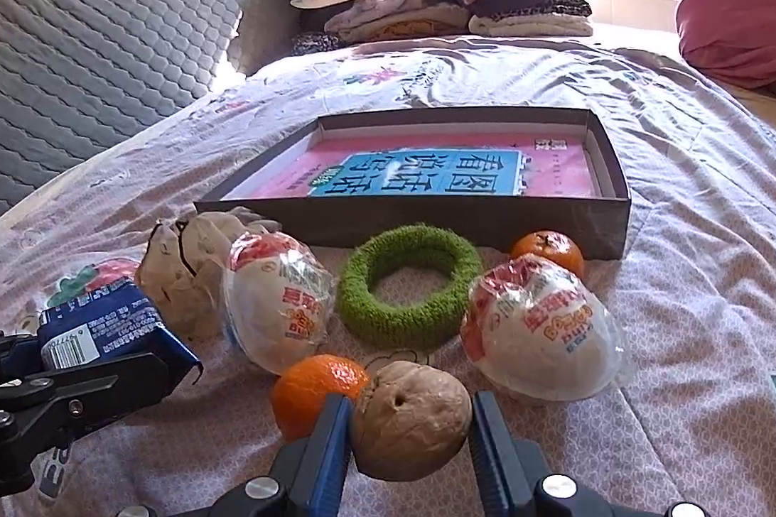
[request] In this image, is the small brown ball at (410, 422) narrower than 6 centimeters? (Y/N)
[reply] Y
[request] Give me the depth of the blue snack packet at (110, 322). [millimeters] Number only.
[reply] 134
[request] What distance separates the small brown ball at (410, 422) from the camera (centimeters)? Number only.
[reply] 10.3
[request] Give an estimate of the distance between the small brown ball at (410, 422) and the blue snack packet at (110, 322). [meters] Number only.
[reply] 0.118
